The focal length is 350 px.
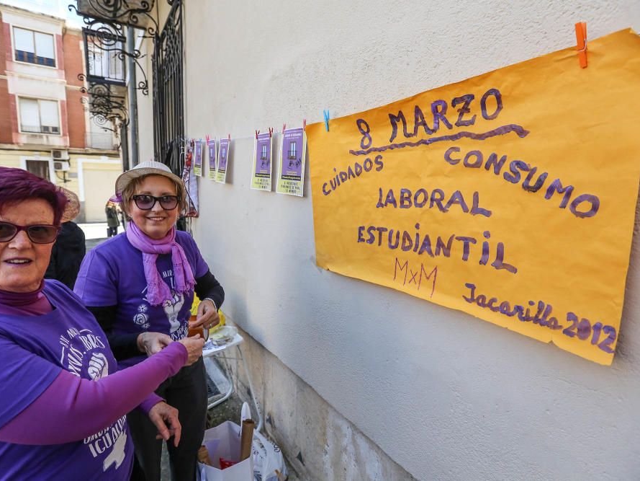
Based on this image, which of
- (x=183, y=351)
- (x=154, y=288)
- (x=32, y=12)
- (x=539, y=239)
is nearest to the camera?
(x=539, y=239)

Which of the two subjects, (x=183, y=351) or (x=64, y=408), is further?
(x=183, y=351)

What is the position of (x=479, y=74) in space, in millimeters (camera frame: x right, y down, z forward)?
(480, -499, 1061)

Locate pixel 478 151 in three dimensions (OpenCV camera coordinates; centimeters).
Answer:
(47, -27, 105)

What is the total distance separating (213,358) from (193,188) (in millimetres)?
1826

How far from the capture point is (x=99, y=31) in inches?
227

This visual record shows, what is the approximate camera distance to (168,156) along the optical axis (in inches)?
185

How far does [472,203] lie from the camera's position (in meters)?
1.07

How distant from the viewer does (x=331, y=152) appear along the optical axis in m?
1.60

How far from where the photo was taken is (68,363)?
37.1 inches

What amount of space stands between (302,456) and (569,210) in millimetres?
2060

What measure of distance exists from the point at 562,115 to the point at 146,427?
6.34 feet

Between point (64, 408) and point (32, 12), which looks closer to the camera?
point (64, 408)

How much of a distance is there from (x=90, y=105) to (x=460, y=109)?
11.3 metres

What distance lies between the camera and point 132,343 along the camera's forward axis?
1.46 meters

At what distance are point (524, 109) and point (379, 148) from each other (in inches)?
20.3

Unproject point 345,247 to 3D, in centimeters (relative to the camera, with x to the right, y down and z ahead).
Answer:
(11, 3, 160)

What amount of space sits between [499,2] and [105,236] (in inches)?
552

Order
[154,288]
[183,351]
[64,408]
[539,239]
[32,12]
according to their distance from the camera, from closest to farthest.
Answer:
[64,408]
[539,239]
[183,351]
[154,288]
[32,12]

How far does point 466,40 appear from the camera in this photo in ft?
3.65

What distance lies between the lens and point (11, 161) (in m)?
17.9

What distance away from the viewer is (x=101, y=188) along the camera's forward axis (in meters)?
19.8

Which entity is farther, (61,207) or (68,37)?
(68,37)
